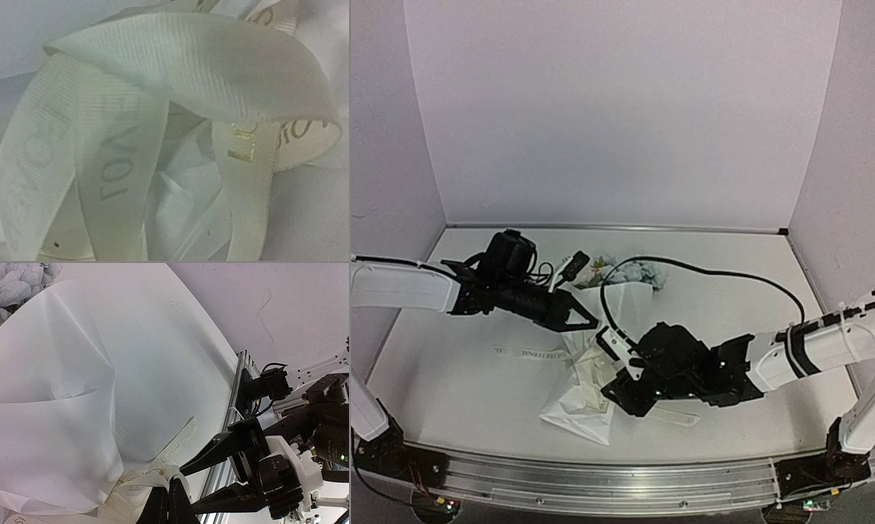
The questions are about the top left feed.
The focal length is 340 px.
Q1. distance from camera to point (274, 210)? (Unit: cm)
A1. 17.4 centimetres.

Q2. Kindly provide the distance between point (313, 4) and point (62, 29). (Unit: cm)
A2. 17.6 centimetres.

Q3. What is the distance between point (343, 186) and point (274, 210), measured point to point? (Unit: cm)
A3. 4.4 centimetres.

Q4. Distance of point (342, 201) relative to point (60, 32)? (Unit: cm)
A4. 21.0 centimetres.

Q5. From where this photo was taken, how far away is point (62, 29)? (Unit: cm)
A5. 22.1 centimetres.

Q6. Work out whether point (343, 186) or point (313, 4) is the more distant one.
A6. Point (313, 4).

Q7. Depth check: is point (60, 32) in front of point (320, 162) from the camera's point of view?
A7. No.

